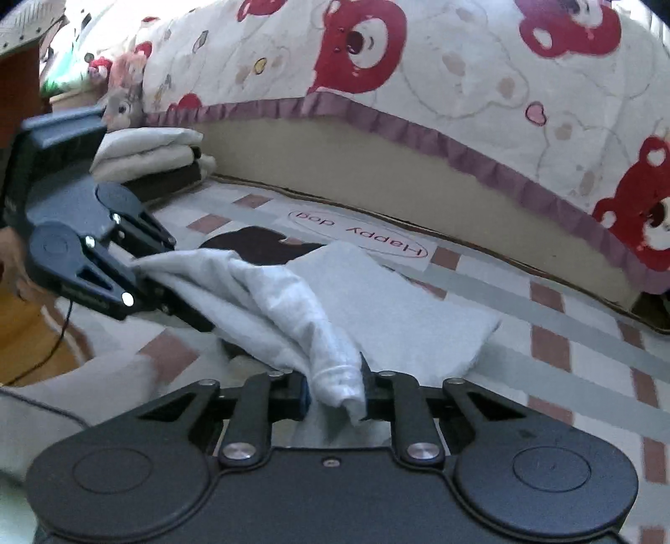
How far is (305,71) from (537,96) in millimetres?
437

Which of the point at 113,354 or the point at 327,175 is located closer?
the point at 113,354

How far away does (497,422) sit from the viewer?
0.062 m

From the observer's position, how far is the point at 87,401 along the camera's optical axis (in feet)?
0.740

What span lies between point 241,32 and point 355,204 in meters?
0.520

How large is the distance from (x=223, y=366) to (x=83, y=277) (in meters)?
0.186

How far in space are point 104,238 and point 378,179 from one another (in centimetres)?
51.0

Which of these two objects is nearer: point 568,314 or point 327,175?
point 568,314

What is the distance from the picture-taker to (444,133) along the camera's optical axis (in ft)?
1.483

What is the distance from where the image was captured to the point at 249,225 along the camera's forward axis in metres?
0.557

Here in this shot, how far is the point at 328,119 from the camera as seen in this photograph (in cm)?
55.1

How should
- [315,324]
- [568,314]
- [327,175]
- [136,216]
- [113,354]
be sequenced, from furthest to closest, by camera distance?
[327,175] → [568,314] → [113,354] → [136,216] → [315,324]

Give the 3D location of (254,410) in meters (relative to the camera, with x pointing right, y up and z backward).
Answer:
(-0.019, -0.030, -0.073)

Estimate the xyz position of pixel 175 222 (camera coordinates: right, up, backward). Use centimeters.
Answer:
(-31.5, 13.8, -56.3)

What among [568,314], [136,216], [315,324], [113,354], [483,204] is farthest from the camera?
[483,204]

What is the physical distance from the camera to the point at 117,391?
242 mm

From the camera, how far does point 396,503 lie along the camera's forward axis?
1.72 inches

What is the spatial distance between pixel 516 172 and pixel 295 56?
1.571 ft

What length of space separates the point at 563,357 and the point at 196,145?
0.847 m

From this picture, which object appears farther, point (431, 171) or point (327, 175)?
point (327, 175)

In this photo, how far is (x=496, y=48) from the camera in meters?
0.329

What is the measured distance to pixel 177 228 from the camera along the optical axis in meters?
0.540

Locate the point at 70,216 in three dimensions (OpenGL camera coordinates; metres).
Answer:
(-0.152, 0.044, -0.130)
